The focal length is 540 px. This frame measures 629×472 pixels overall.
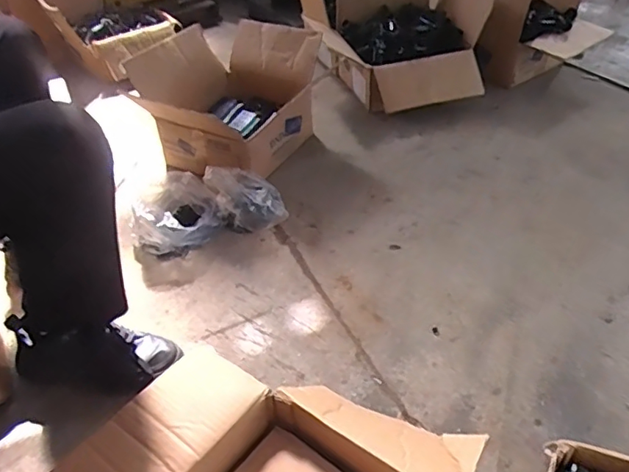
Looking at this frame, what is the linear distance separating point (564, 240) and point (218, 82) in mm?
1016

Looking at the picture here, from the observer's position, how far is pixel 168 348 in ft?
2.973

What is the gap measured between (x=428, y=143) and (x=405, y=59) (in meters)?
0.272

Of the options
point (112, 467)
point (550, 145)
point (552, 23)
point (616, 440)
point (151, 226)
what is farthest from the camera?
point (552, 23)

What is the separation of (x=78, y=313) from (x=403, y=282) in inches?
23.23

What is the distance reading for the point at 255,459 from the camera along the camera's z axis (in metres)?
0.685

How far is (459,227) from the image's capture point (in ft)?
3.711

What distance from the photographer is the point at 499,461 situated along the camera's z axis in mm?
750

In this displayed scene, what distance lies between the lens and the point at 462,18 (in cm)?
156.6

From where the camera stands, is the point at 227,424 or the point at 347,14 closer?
the point at 227,424

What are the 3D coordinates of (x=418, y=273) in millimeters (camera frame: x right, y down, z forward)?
(204, 73, 1052)

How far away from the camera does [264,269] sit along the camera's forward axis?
3.544 feet

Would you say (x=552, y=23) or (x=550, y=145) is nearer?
(x=550, y=145)

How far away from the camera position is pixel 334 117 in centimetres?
154.4

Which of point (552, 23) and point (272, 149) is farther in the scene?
point (552, 23)

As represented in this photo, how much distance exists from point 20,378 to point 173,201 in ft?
1.617

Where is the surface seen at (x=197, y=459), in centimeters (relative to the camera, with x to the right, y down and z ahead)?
(-14.1, 26.9, 64.4)

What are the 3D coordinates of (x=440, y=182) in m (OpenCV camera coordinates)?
(0.298, -0.126, 1.266)

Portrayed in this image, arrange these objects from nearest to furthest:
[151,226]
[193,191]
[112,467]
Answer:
[112,467], [151,226], [193,191]

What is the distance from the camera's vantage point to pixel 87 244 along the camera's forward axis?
2.740ft

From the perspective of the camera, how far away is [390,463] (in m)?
0.622

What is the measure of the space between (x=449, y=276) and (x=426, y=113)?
0.667 meters

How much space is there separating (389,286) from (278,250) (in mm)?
248
